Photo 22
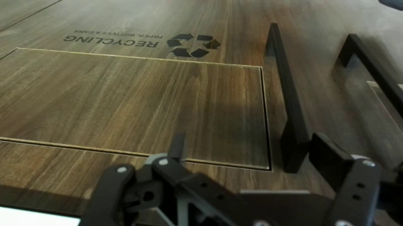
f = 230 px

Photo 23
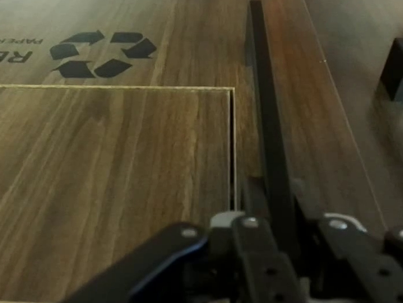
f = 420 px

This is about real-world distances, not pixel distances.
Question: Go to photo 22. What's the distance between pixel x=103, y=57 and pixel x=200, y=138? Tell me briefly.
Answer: Around 7.4 in, point to point.

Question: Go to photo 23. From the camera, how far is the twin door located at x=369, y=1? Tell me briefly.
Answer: Looks like 17.2 in.

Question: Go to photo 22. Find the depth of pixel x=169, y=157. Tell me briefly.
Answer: Close to 4.8 in.

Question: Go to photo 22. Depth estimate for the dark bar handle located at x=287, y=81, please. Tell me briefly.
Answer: That's 8.3 in.

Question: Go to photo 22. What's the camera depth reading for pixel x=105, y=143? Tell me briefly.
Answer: Somewhere near 7.6 in.

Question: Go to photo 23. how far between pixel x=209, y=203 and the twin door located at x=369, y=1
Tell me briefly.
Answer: Close to 13.4 in.

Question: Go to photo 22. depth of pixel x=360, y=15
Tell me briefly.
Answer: Approximately 17.6 in.

